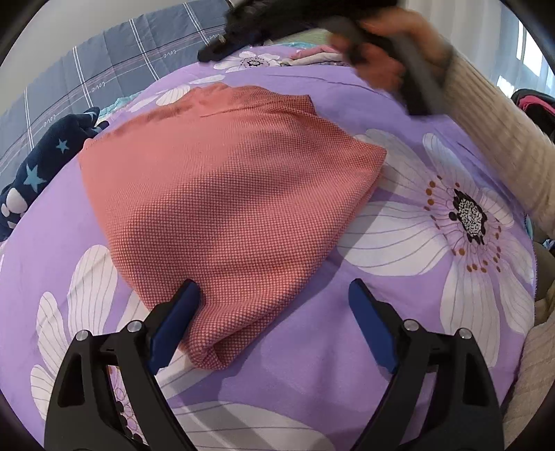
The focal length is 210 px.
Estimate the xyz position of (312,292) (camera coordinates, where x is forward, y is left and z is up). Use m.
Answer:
(0.109, -0.020, -0.036)

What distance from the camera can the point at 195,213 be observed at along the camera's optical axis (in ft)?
0.36

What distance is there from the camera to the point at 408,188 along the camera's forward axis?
0.491 ft

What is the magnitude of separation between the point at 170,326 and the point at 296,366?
61mm

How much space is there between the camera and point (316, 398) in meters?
0.08

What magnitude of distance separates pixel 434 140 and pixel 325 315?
0.783ft

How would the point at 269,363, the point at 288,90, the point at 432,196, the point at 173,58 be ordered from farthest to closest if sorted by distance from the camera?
the point at 173,58
the point at 288,90
the point at 432,196
the point at 269,363

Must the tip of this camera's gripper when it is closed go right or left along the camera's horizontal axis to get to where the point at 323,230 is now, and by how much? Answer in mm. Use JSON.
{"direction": "right", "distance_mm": 28}

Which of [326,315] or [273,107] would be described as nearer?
[326,315]

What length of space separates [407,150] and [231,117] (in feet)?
0.56

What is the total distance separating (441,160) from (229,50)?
9.49 inches

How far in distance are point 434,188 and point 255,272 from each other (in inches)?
6.49

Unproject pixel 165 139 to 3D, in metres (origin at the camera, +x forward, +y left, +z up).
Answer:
(0.158, 0.095, 0.075)

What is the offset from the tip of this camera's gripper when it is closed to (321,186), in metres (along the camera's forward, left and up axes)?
(0.007, -0.031, 0.061)

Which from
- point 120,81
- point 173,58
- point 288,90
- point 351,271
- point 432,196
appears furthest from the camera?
point 173,58

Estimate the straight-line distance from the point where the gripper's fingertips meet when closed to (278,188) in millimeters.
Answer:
58

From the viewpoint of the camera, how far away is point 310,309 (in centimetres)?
10.4

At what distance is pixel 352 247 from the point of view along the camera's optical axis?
4.90 inches

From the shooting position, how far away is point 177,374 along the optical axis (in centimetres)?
8.2

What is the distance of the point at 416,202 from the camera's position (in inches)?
5.59

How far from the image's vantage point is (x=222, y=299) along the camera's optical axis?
101mm

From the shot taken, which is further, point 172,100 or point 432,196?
point 172,100

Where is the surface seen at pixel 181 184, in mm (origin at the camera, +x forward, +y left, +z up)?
(112, 54, 23)

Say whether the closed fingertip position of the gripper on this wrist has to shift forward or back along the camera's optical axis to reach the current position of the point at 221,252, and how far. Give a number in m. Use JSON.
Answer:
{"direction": "back", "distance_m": 0.020}

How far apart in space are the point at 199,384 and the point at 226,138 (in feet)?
0.51

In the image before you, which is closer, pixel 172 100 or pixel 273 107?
pixel 273 107

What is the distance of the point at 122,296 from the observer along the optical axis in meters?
0.11
